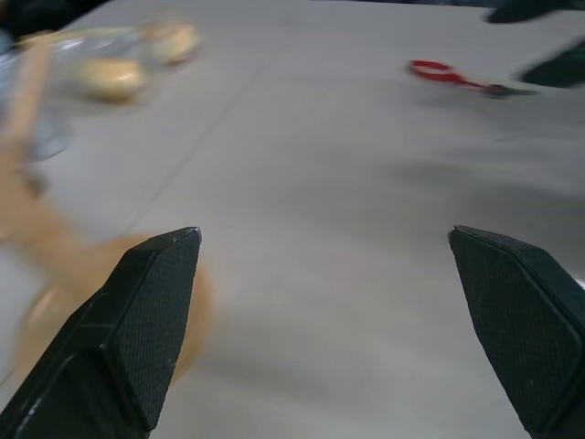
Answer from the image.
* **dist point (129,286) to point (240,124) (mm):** 333
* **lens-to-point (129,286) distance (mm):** 66
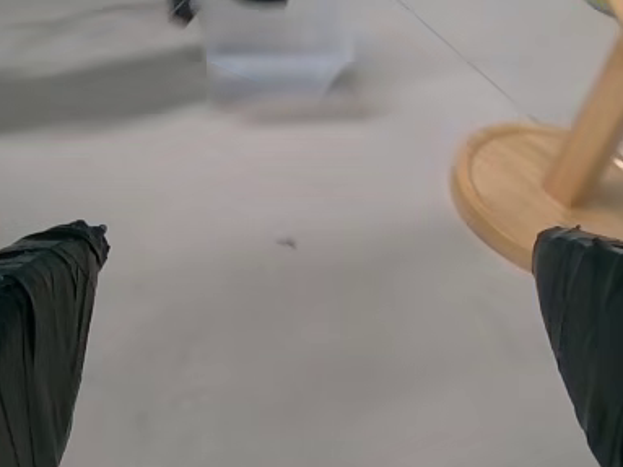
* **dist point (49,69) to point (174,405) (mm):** 240
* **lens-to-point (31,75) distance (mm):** 368
